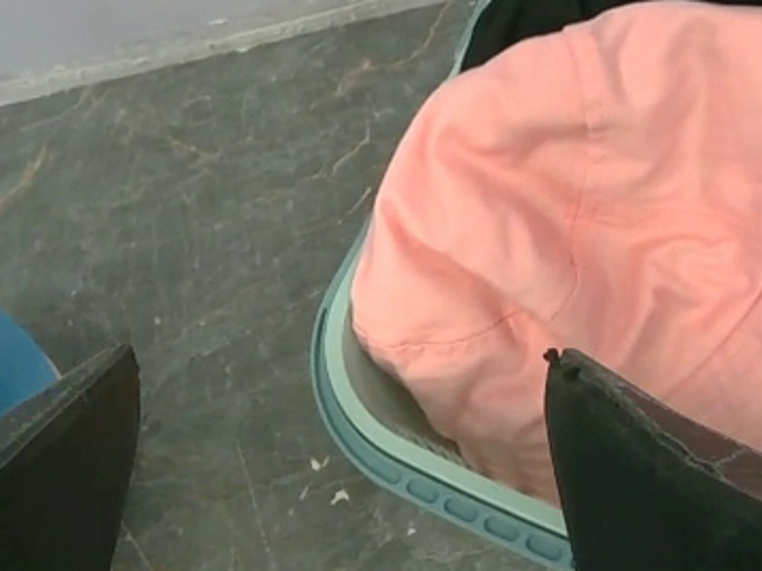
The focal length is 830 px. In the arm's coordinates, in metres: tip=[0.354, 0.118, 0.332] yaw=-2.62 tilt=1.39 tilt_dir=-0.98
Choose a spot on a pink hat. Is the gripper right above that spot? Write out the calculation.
Pink hat: pixel (716, 200)
Going straight down, the gripper lands at: (493, 532)
Offset right in the image ≈ 0.088 m
Offset up in the image ≈ 0.107 m
Image right, in the arm's axes = (cos(yaw), sin(yaw)) = (cos(-2.62), sin(-2.62)) = (-0.867, -0.498)
Image up, in the arm's axes = (-sin(yaw), cos(yaw)) = (0.498, -0.867)
Move = offset right × image right + offset up × image up = 0.088 × (-0.867, -0.498) + 0.107 × (0.498, -0.867) = (-0.023, -0.137) m
Target = tip + move = (0.354, 0.118) + (-0.023, -0.137) = (0.331, -0.019) m
Length of the move = √((-0.023)² + (-0.137)²) = 0.139 m
Lined up (within 0.02 m)? 0.139 ≥ 0.02, so no
